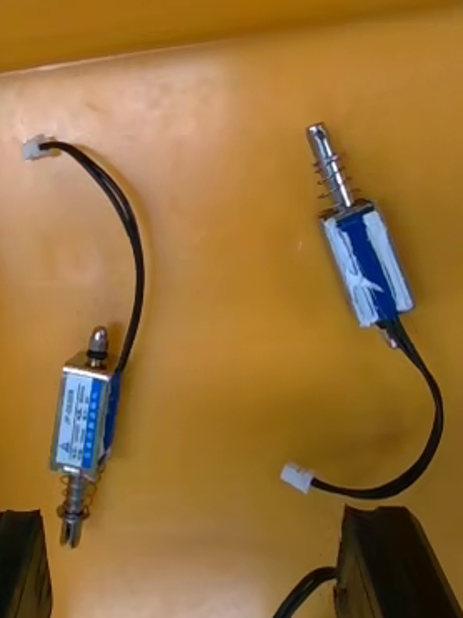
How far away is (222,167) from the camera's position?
7.00 inches

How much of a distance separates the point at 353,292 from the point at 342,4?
0.238 feet

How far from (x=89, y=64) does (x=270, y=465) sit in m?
0.125

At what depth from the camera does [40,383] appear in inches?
7.65

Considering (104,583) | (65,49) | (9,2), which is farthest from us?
(104,583)

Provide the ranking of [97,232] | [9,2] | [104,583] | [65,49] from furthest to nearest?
[104,583]
[97,232]
[65,49]
[9,2]

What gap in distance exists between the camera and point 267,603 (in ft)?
0.667

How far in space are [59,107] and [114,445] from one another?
3.90 inches

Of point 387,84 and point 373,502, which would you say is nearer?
point 387,84

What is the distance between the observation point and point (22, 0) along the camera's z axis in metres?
0.123

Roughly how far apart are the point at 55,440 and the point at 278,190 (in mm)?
91

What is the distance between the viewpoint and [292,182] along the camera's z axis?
17.7 centimetres

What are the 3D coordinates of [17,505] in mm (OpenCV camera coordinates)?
(-65, 59, 203)

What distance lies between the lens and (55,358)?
0.192 m

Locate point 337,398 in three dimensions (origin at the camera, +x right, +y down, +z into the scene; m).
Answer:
(0.029, 0.024, 0.189)

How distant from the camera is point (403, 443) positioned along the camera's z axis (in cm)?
19.0

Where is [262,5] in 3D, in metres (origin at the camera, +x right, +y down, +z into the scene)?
(0.008, -0.072, 0.149)

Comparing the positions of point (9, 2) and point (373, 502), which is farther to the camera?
point (373, 502)

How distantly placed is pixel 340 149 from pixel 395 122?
0.016 metres

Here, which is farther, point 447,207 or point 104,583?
point 104,583

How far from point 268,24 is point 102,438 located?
4.75 inches

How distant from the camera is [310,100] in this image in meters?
0.172

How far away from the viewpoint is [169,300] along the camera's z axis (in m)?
0.187
